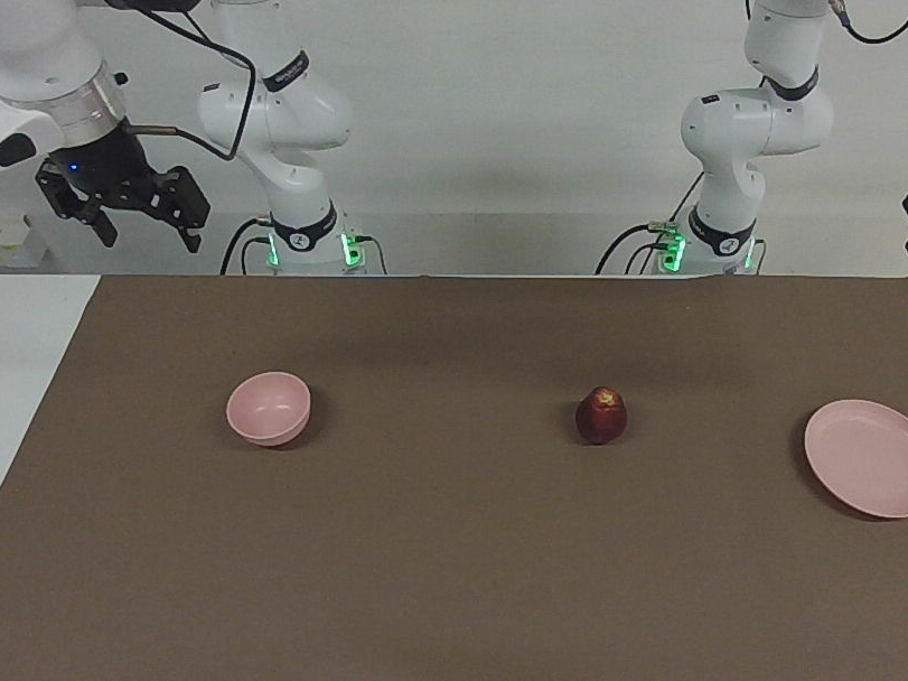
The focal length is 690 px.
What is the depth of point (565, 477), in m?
1.000
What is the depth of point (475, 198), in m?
1.874
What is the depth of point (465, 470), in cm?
100.7
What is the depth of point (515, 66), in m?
1.580
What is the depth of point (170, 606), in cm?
88.0
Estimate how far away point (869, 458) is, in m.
1.016
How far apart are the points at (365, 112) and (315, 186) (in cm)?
53.0
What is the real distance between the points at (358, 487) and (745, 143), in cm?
83.0
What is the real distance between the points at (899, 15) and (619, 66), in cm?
60.4
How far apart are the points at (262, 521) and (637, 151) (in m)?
1.334
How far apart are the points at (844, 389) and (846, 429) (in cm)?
8.6
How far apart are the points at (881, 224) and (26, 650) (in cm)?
217.7
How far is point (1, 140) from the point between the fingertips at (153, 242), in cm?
20.7
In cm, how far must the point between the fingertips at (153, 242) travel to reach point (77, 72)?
22.8
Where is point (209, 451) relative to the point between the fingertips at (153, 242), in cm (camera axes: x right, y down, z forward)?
-5.5, 24.6, 27.4
